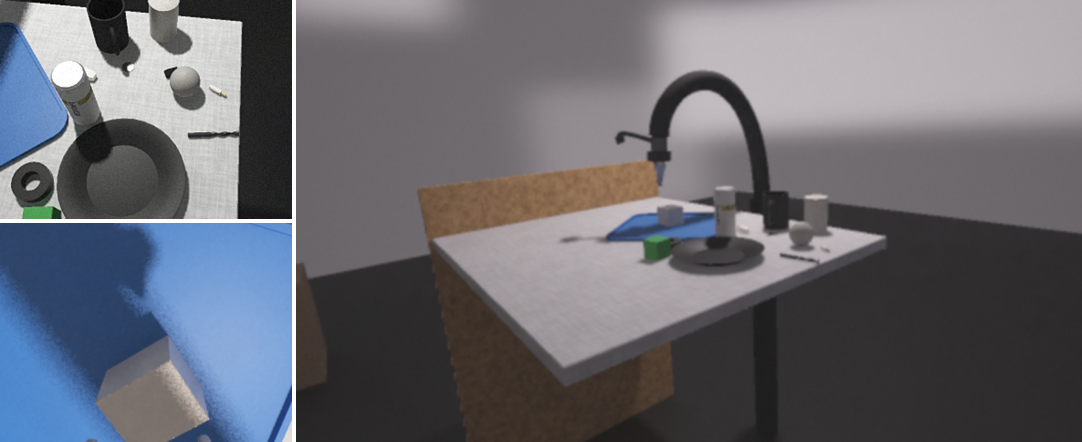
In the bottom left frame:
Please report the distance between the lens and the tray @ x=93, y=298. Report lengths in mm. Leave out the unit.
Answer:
251
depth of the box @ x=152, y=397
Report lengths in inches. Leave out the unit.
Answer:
8.6
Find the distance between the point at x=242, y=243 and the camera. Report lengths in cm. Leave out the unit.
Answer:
23.2
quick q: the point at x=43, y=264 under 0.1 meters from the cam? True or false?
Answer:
false
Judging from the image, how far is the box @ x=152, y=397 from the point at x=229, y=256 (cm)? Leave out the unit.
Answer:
12.1
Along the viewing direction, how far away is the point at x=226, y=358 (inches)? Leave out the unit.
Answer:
10.4
